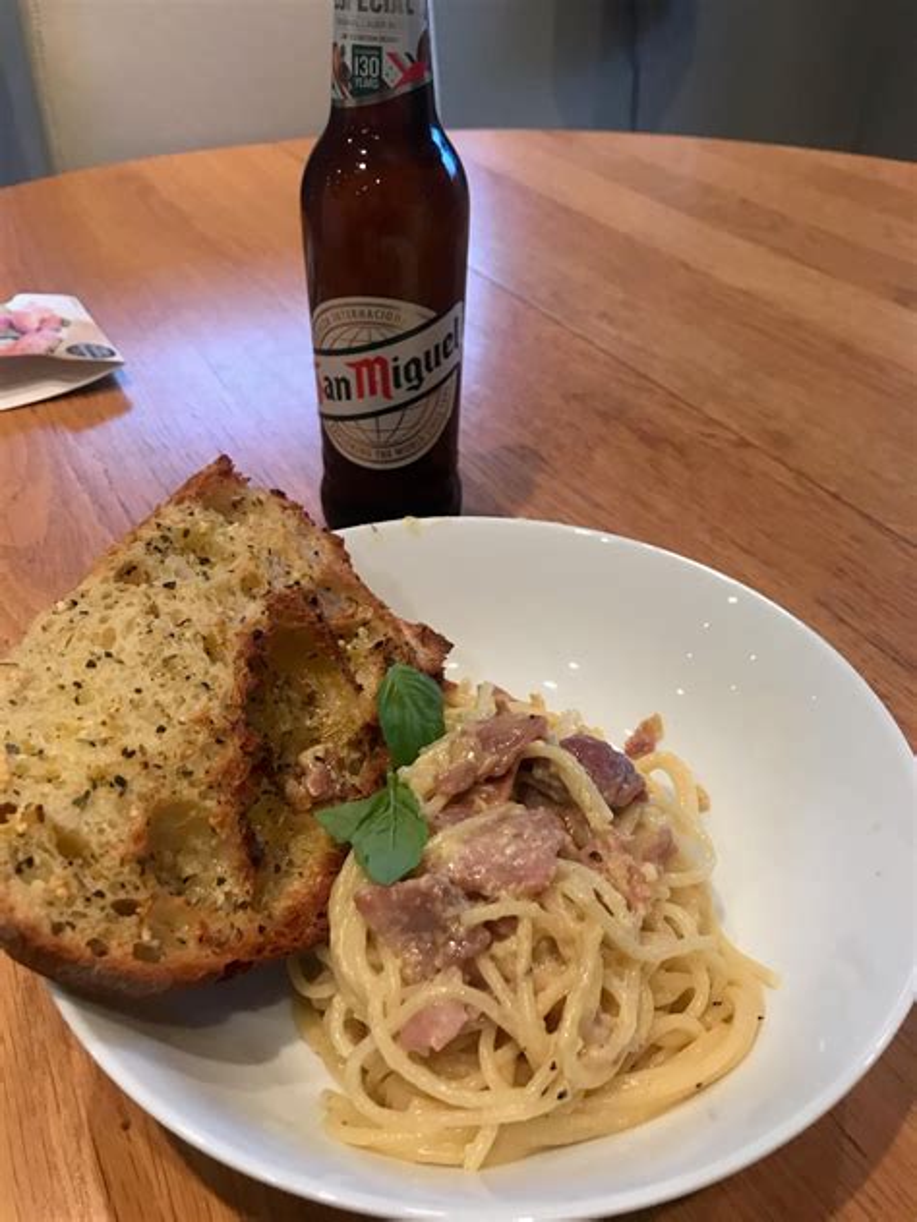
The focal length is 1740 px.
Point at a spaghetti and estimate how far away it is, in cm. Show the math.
Location: (534, 963)
Opposite edges: (356, 1145), (697, 785)
Apparent size = √((697 − 356)² + (1145 − 785)²) = 496 px
Physical size ≈ 14.2 cm
Depth = focal length × physical size ÷ apparent size = 1740 × 14.2 ÷ 496 = 49.8 cm
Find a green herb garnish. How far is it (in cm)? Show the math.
Location: (397, 803)
Opposite edges: (372, 878), (418, 671)
Apparent size = √((418 − 372)² + (878 − 671)²) = 212 px
Physical size ≈ 6.2 cm
Depth = focal length × physical size ÷ apparent size = 1740 × 6.2 ÷ 212 = 50.9 cm
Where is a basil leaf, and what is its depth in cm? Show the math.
Location: (409, 712)
Opposite edges: (409, 668), (411, 762)
Apparent size = √((411 − 409)² + (762 − 668)²) = 94 px
Physical size ≈ 2.9 cm
Depth = focal length × physical size ÷ apparent size = 1740 × 2.9 ÷ 94 = 53.7 cm
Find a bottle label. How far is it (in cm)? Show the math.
Location: (385, 378)
Opposite edges: (385, 298), (385, 468)
Apparent size = 468 − 298 = 170 px
Physical size ≈ 6.3 cm
Depth = focal length × physical size ÷ apparent size = 1740 × 6.3 ÷ 170 = 64.5 cm
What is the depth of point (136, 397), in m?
0.818
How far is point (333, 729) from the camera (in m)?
0.542
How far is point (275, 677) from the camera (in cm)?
54.6
